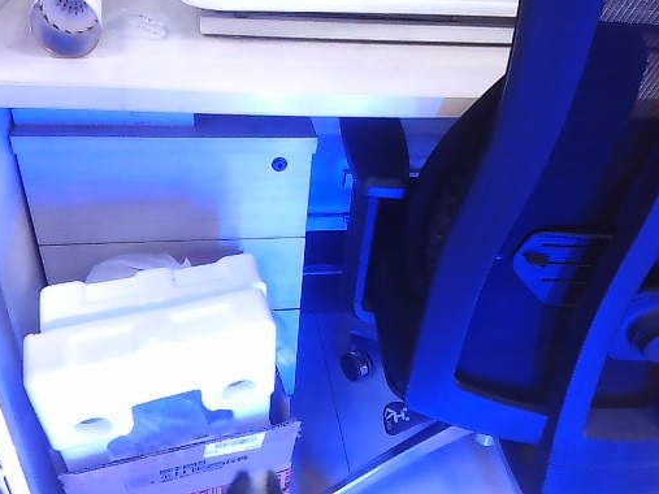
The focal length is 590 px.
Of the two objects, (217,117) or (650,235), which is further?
(217,117)

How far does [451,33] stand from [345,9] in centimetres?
14.2

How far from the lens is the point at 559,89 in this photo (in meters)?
0.420

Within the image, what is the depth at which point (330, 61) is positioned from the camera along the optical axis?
0.676m

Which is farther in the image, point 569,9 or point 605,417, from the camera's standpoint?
point 605,417

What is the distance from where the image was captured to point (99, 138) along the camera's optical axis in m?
0.757

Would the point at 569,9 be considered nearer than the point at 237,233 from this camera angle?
Yes

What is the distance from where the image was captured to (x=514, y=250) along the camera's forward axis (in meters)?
0.546

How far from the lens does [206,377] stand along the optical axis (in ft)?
2.210

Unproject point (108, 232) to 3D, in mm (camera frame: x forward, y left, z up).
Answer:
(849, 320, 22)

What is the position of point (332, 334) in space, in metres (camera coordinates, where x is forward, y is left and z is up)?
(1.515, -0.007, -0.226)

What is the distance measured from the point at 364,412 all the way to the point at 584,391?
2.566 feet

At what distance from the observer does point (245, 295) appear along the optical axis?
2.227 ft

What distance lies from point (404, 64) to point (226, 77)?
0.211 m

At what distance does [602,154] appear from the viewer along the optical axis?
0.478 meters

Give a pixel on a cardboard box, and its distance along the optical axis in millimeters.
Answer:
[169,481], 773 millimeters

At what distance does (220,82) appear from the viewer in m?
0.603

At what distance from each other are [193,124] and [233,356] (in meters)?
0.327
